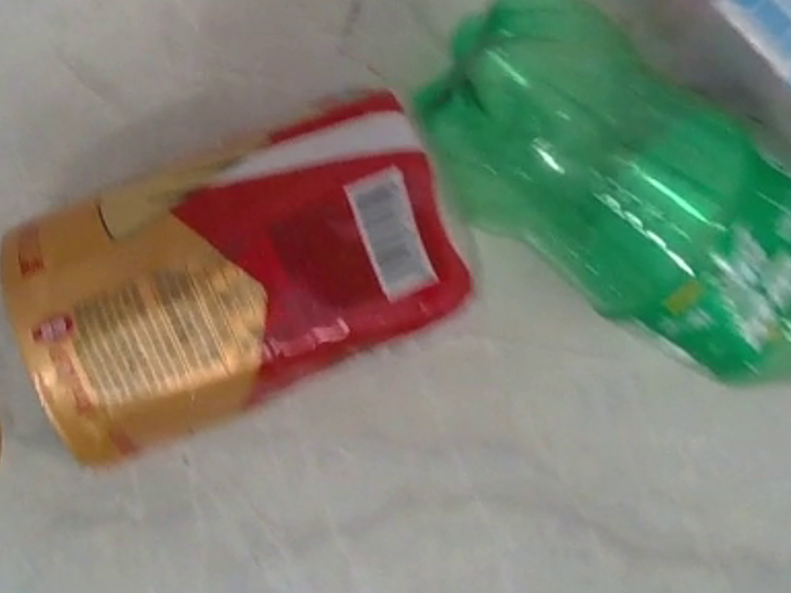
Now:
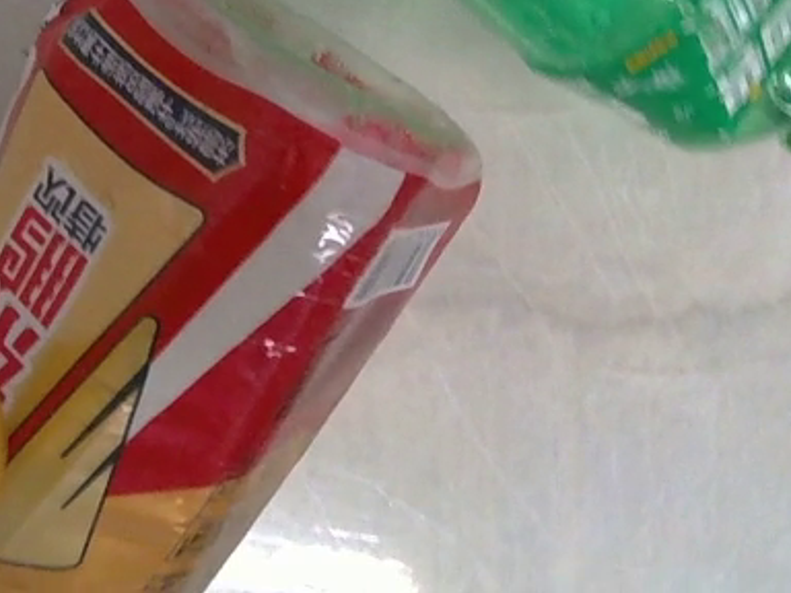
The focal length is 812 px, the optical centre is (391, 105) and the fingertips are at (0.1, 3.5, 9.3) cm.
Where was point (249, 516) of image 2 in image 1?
out of view
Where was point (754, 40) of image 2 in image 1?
[760, 290]
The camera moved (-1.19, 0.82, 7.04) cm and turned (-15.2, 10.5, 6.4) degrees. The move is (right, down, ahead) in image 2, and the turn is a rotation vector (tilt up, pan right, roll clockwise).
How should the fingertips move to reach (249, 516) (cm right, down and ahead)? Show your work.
Same point in image 1: out of view, so can't triangulate
Depth ~ 9.5 cm
Right of the camera = (x - centre x) * depth / focal length = (249 - 391) * 9.5 / 812 = -1.7 cm
Down from the camera = (y - centre y) * depth / focal length = (516 - 105) * 9.5 / 812 = 4.8 cm
Offset = (right, down, depth) - fingertips = (-1.7, 4.8, 9.5) - (0.1, 3.5, 9.3) = (-1.8, 1.3, 0.2) cm
Between the fingers? maybe
